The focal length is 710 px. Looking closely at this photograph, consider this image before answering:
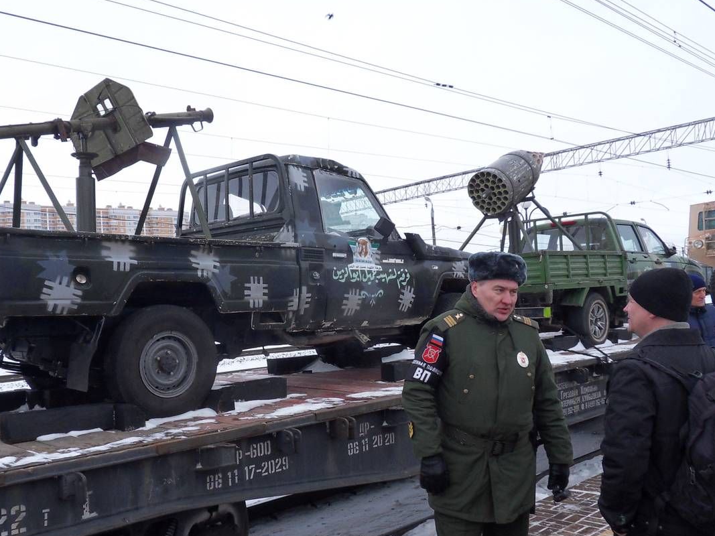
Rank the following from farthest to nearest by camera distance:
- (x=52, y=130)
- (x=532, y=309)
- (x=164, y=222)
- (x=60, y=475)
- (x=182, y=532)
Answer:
(x=164, y=222) > (x=532, y=309) > (x=52, y=130) > (x=182, y=532) > (x=60, y=475)

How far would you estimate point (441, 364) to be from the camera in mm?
3360

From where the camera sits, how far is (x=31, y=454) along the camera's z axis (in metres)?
3.34

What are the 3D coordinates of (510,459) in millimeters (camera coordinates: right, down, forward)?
(719, 904, 3340)

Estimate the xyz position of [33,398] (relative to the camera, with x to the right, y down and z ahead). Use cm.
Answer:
(-220, 88, 465)

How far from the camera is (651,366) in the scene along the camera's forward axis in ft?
9.18

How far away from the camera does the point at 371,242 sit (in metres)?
5.91

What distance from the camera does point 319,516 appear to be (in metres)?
6.33

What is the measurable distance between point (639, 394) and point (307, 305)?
112 inches

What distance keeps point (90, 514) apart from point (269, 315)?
2.05 m

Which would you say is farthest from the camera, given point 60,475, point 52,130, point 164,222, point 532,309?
point 164,222

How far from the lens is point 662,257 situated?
1209cm

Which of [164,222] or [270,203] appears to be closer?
[270,203]

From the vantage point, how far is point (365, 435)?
16.0 ft

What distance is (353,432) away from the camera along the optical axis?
4666 millimetres

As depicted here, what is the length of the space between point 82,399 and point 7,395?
0.65 metres

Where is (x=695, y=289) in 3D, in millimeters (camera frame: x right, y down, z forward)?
(2830, 181, 6092)

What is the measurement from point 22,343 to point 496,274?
2.76m

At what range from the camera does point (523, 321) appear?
12.1ft

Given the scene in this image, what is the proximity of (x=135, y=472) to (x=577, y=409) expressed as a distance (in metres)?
4.99

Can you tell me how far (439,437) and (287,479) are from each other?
142cm

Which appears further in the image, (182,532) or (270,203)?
(270,203)
